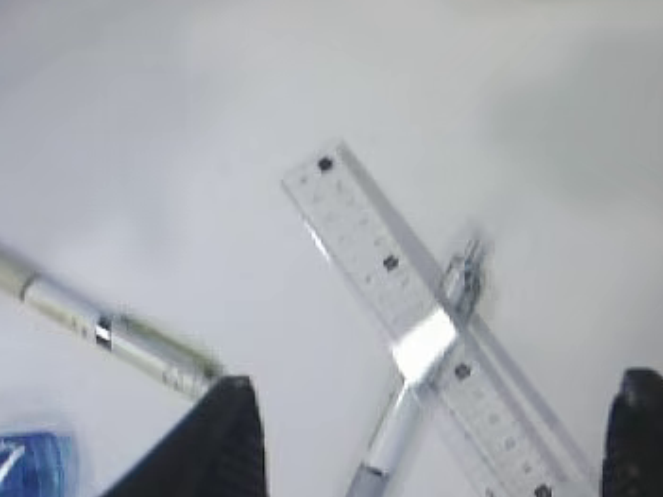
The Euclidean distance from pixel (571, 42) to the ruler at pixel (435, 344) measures 13.2 centimetres.
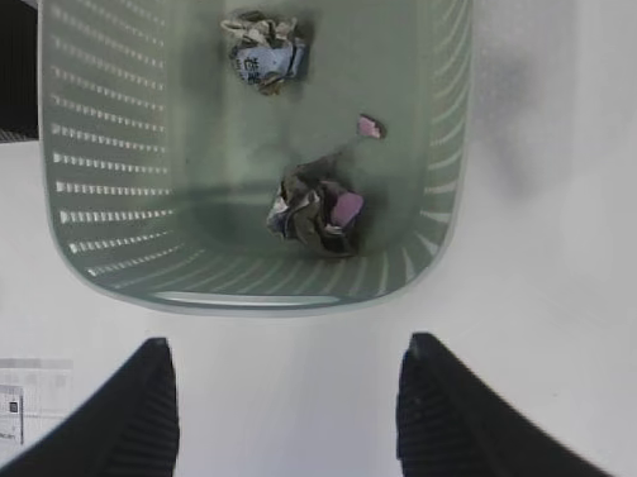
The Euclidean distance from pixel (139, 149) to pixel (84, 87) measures 4.4 centimetres.
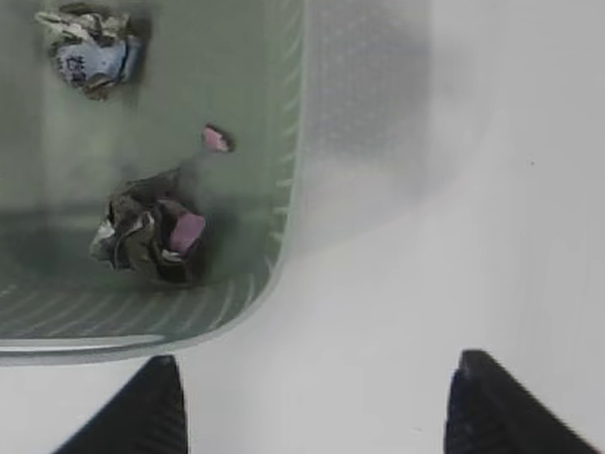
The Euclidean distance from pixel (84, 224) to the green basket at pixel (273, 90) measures 9.7 centimetres.
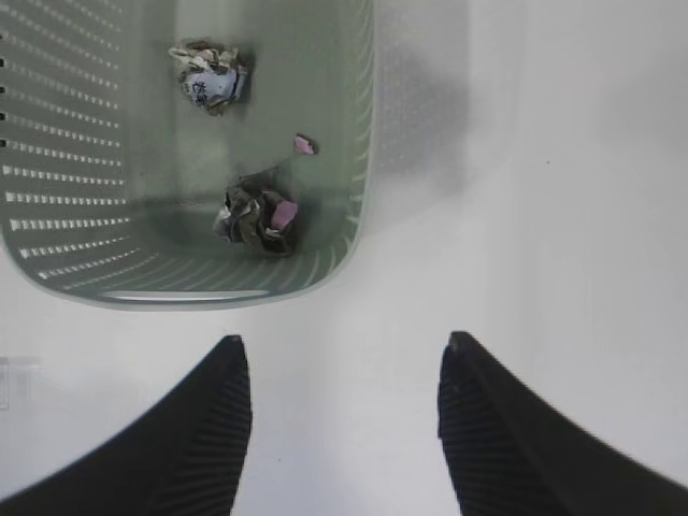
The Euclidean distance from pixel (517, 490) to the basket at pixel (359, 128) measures 22.7 centimetres.
